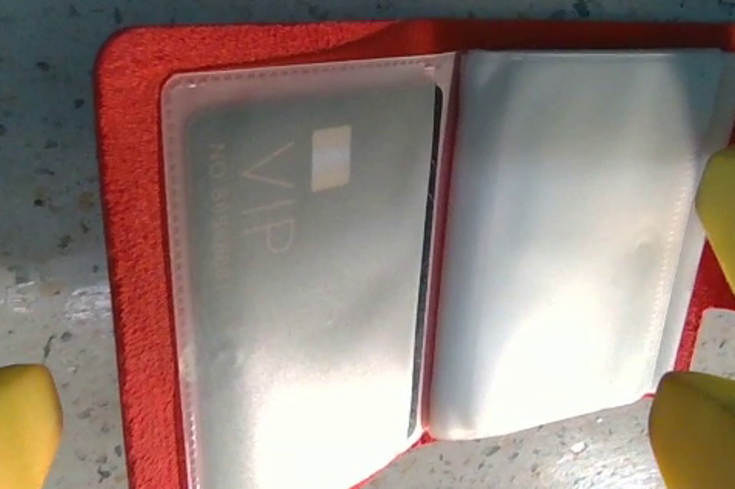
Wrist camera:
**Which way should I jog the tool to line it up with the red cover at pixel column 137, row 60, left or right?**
left

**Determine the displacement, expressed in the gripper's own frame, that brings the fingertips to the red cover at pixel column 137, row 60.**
left 1.2 inches; up 2.0 inches; forward 0.5 inches

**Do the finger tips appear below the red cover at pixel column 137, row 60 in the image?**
yes

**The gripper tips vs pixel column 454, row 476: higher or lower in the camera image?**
higher

